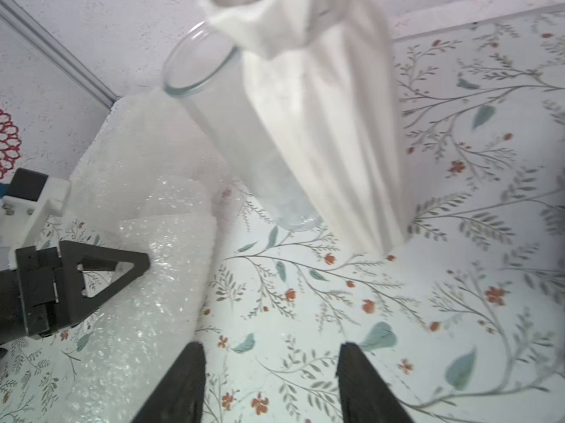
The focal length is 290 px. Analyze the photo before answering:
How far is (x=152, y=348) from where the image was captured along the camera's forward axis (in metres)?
0.272

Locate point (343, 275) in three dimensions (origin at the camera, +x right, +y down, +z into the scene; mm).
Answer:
(60, 58, 294)

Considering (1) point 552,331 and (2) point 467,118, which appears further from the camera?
(2) point 467,118

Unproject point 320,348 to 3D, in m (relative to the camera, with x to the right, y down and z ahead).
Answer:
(0.034, 0.117, 0.276)

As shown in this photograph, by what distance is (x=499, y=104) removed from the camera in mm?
299

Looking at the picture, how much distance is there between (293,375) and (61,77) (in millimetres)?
776

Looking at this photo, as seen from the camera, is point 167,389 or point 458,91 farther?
point 458,91

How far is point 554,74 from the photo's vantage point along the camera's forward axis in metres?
0.288

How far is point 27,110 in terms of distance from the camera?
1.961ft

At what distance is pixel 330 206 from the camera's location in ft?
0.686

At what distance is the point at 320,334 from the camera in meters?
0.281

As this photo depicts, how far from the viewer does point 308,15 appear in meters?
0.099

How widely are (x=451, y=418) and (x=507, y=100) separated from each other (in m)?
0.275

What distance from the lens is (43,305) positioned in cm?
22.6

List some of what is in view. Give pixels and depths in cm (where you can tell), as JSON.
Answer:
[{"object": "white ribbed vase", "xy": [323, 120], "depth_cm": 13.8}, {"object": "clear glass vase", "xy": [219, 120]}]

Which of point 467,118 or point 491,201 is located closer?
point 491,201

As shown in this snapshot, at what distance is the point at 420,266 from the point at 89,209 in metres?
0.558

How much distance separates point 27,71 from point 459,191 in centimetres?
82.6
